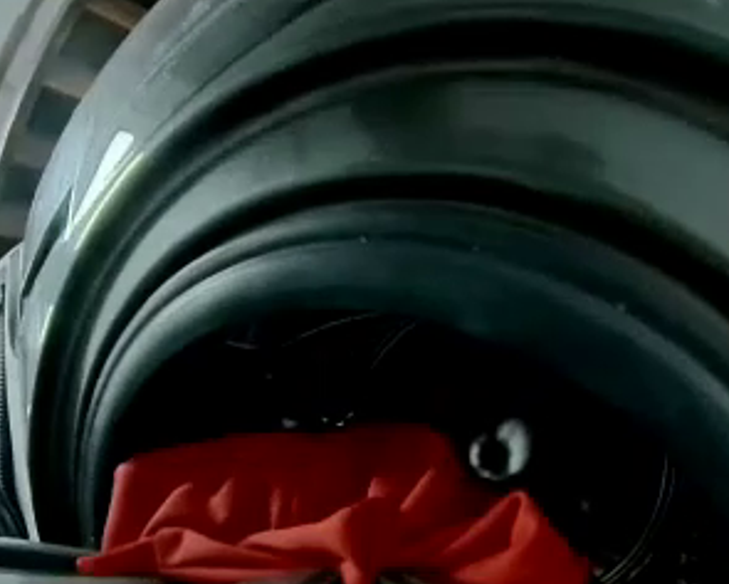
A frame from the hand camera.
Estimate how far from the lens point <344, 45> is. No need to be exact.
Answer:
Roughly 12cm from the viewpoint.
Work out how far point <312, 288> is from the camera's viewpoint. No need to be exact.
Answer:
The depth is 11cm.
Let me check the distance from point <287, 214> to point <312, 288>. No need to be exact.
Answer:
~3cm
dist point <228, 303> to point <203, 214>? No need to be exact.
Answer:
4cm or so.
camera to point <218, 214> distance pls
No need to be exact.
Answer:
Depth: 13cm.
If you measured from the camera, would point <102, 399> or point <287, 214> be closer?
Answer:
Looks like point <287, 214>.
